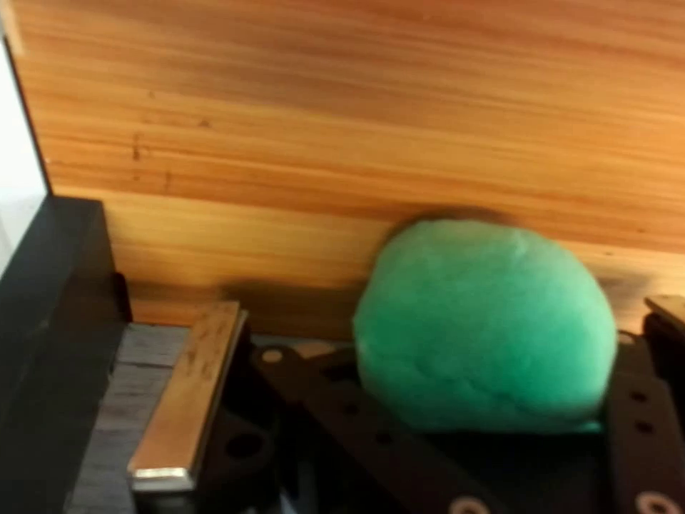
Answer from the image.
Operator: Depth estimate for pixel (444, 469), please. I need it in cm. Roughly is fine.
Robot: 7 cm
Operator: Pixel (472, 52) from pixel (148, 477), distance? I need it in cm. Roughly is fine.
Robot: 9 cm
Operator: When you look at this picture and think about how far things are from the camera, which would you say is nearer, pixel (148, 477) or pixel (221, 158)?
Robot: pixel (148, 477)
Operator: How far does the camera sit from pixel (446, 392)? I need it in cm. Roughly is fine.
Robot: 10 cm
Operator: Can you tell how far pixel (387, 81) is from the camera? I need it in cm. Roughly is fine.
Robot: 10 cm
